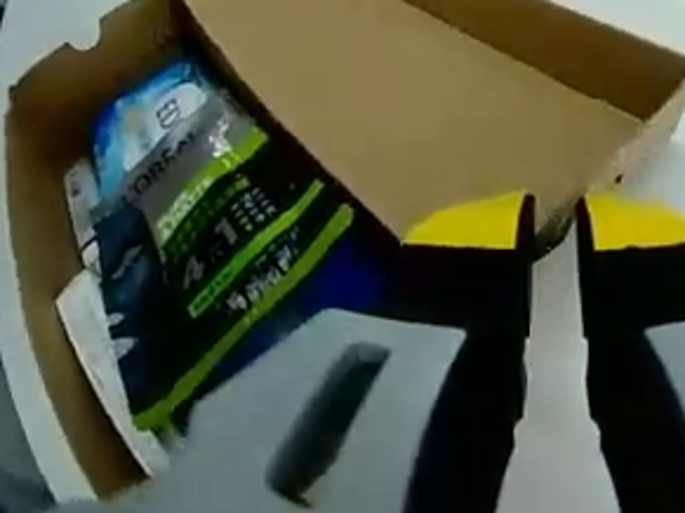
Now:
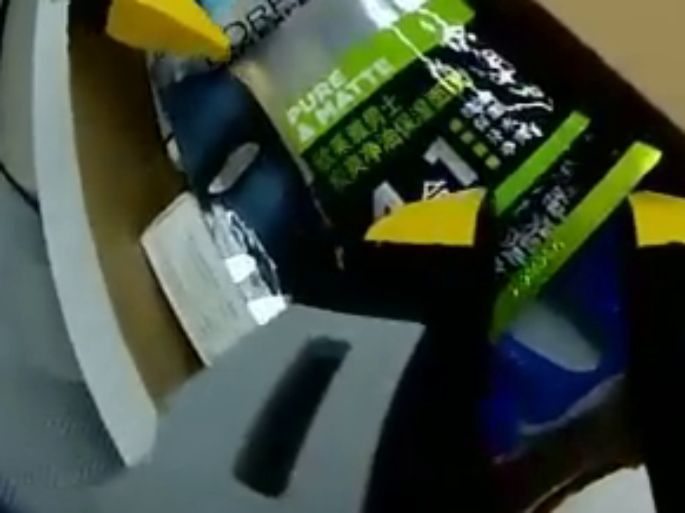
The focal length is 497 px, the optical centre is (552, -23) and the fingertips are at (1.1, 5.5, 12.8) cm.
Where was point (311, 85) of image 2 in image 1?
[173, 203]
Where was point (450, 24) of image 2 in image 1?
[253, 148]
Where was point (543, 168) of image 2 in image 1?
[279, 231]
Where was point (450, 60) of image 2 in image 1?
[244, 172]
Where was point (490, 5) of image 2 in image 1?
[276, 134]
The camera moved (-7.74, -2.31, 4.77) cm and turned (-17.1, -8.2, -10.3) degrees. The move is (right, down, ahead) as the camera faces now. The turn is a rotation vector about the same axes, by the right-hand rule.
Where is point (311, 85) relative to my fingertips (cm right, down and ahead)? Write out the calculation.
In image 1: (173, 203)
Lens distortion: too large to triangulate
Depth ≈ 14.3 cm
Right of the camera ≈ -7.7 cm
Down from the camera ≈ 3.5 cm
From the fingertips = (right, down, depth) − fingertips = (-7.7, 3.5, 14.3) − (1.1, 5.5, 12.8) = (-8.8, -2.0, 1.5) cm
Between the fingers? no
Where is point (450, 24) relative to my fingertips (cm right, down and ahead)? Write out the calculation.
In image 1: (253, 148)
Lens distortion: too large to triangulate
Depth ≈ 15.1 cm
Right of the camera = (x − centre x) × depth ÷ focal length = (450 − 552) × 15.1 ÷ 497 = -3.1 cm
Down from the camera = (y − centre y) × depth ÷ focal length = (24 − (-23)) × 15.1 ÷ 497 = 1.4 cm
From the fingertips = (right, down, depth) − fingertips = (-3.1, 1.4, 15.1) − (1.1, 5.5, 12.8) = (-4.2, -4.1, 2.3) cm
Between the fingers? no
